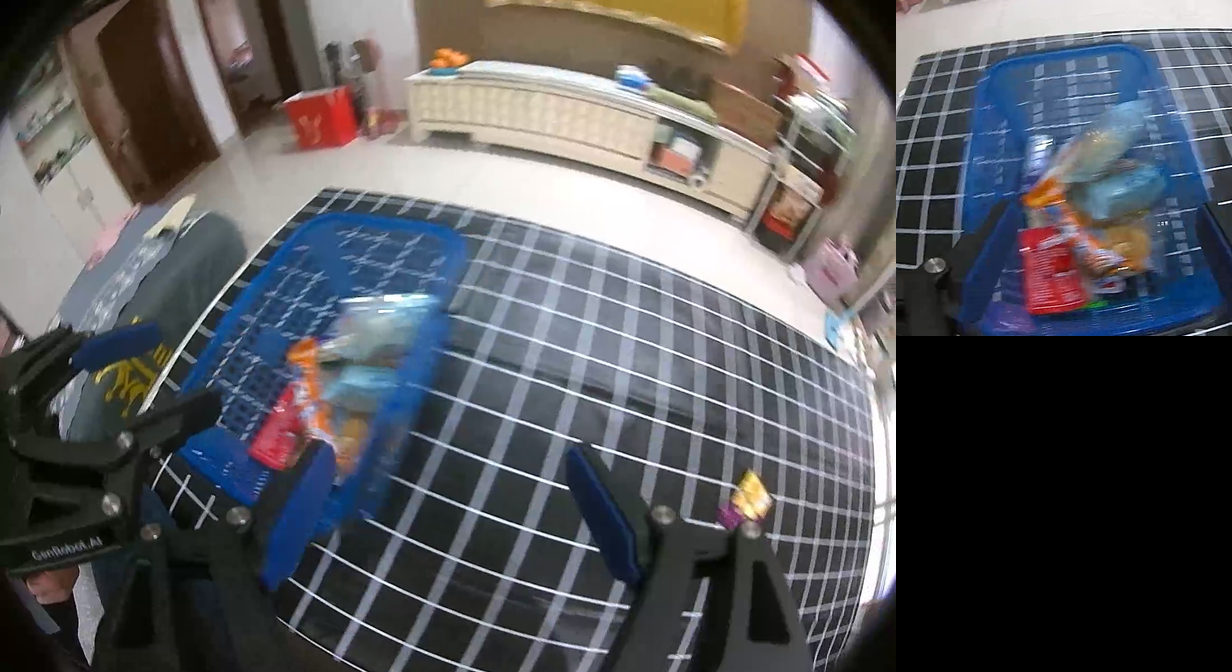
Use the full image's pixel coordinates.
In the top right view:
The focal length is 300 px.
[INFO] the blue basket @ <1011, 99> depth (from camera): 12 inches
[INFO] distance camera to point <1184, 44>: 18 inches
[INFO] point <936, 163> camera range: 15 inches
[INFO] Euclidean distance point <1133, 182> to the blue basket @ <1011, 99>: 6 inches
